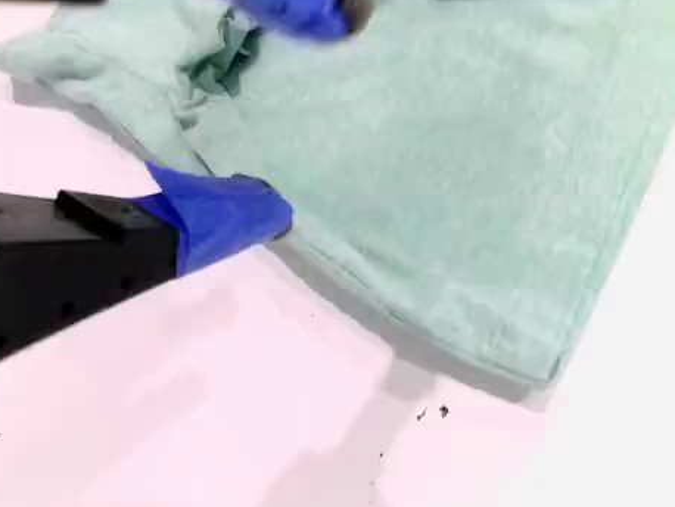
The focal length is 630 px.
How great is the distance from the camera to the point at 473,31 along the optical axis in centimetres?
21.3

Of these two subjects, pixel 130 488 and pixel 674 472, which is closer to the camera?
pixel 674 472

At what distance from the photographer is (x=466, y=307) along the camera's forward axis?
18.5 centimetres

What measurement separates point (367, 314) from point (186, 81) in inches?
4.79

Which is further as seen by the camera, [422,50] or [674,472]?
[422,50]

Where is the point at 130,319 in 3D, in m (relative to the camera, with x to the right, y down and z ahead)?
(-0.076, 0.026, 0.237)

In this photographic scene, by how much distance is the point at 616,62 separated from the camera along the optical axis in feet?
0.639

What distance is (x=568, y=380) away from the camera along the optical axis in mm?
174

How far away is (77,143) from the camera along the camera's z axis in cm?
27.8

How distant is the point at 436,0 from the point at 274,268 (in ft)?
0.394

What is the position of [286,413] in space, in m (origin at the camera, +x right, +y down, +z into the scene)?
(-0.016, 0.055, 0.202)

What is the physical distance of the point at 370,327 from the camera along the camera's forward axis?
0.653 ft

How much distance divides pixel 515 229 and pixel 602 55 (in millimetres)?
67

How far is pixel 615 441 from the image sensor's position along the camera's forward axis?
0.165 metres

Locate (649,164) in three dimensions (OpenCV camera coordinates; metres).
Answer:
(0.090, -0.028, 0.183)

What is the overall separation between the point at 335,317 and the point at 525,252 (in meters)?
0.063

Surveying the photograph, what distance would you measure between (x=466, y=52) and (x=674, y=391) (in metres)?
0.129

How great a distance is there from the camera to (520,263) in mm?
187

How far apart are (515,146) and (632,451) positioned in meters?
0.099

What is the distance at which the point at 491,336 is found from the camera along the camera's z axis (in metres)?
0.179
